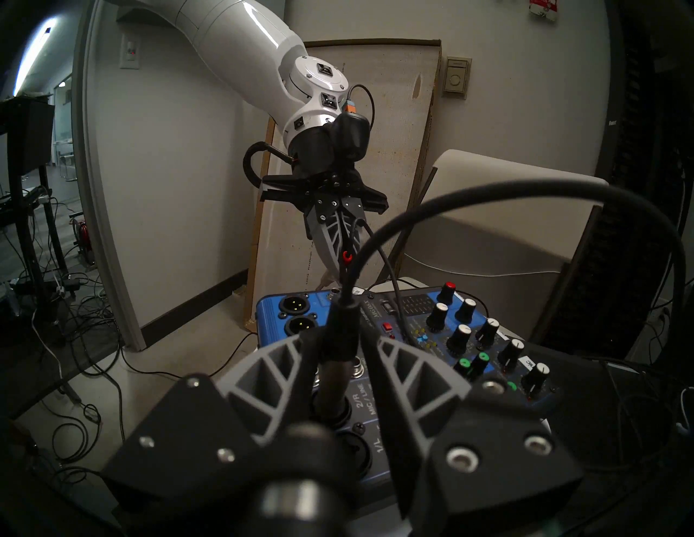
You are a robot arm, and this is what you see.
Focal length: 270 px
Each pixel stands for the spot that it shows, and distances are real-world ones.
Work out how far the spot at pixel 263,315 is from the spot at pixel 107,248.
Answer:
970 millimeters
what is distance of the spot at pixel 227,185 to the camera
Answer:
1212 millimeters
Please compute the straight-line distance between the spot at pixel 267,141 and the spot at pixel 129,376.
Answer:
1080 millimeters
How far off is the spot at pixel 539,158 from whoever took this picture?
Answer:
813 millimeters
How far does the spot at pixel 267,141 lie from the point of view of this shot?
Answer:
1042 millimeters
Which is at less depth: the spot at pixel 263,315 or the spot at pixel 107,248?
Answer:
The spot at pixel 263,315
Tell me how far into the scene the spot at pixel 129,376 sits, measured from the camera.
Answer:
875 millimeters
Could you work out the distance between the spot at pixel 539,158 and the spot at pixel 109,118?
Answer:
1420 millimeters
